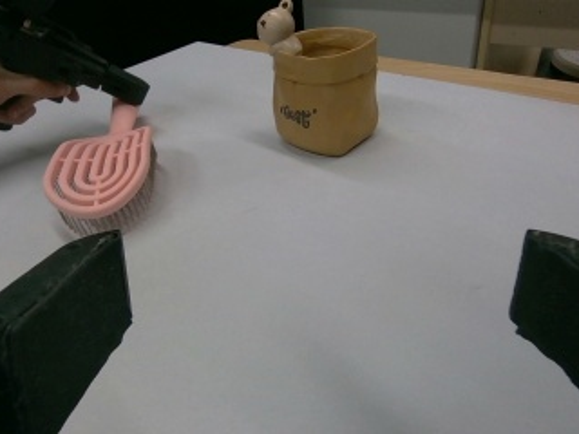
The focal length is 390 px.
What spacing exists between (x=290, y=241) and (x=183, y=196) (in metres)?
0.103

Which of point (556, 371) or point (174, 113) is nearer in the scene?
point (556, 371)

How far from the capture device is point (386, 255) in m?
0.217

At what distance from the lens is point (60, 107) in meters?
0.502

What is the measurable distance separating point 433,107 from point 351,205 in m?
0.156

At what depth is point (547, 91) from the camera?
384 mm

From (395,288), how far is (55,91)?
13.26 inches

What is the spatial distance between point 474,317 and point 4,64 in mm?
389

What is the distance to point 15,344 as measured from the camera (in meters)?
0.055

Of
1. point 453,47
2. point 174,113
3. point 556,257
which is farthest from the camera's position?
point 453,47

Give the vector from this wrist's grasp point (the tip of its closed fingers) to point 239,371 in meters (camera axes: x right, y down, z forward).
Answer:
(-0.029, 0.063, 0.062)

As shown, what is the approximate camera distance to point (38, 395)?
2.37 inches

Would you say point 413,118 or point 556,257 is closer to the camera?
point 556,257

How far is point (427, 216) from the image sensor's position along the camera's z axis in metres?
0.238

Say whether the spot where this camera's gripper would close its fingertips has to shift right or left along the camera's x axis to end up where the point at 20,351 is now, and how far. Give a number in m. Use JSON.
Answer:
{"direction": "left", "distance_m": 0.046}

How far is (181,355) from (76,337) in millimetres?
125

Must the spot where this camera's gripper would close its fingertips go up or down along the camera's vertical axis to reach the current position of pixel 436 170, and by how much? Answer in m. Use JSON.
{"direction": "up", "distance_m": 0.038}

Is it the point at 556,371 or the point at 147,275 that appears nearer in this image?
the point at 556,371

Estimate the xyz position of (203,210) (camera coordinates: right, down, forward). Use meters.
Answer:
(-0.060, -0.004, 0.276)

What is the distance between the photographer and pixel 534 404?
0.147m

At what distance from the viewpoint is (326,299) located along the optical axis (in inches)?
7.85

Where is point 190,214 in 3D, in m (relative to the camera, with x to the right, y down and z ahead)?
(-0.069, -0.002, 0.274)

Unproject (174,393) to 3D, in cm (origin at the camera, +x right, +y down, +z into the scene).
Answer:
(-5.0, 7.7, 17.1)

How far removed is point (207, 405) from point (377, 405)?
0.229 ft

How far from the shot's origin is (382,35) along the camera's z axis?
1.497 m

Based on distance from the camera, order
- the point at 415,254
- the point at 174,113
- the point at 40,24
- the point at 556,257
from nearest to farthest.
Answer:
the point at 556,257 < the point at 415,254 < the point at 40,24 < the point at 174,113

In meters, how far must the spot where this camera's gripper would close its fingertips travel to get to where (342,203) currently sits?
0.151
